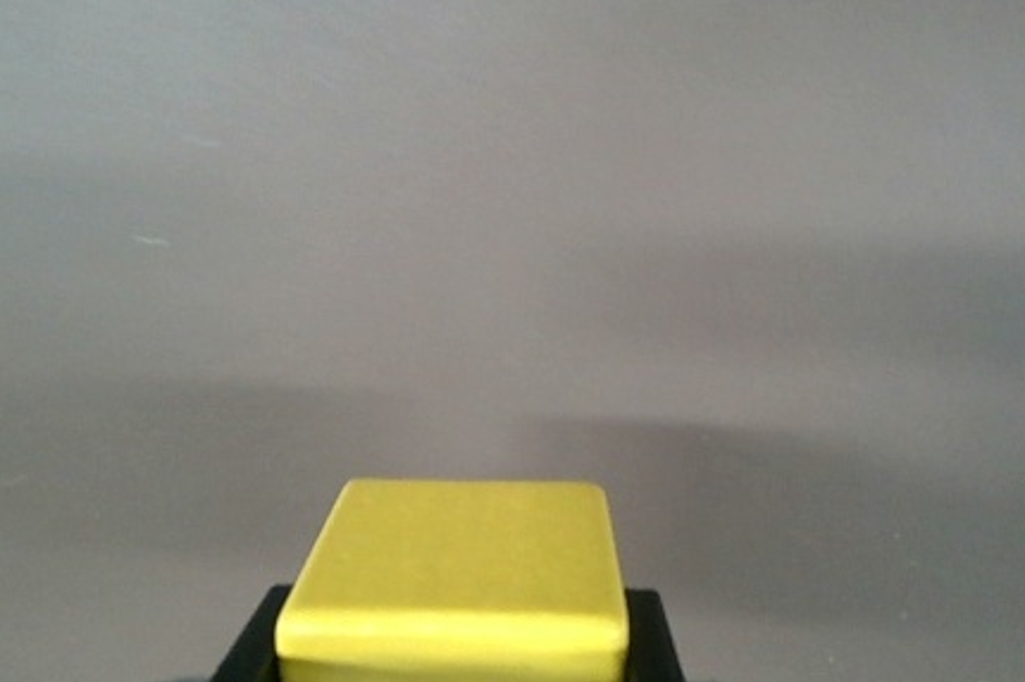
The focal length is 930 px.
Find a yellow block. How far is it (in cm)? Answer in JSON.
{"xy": [451, 668], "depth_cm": 12.8}
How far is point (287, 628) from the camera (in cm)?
13.0
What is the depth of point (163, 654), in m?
0.313
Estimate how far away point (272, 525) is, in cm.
29.9
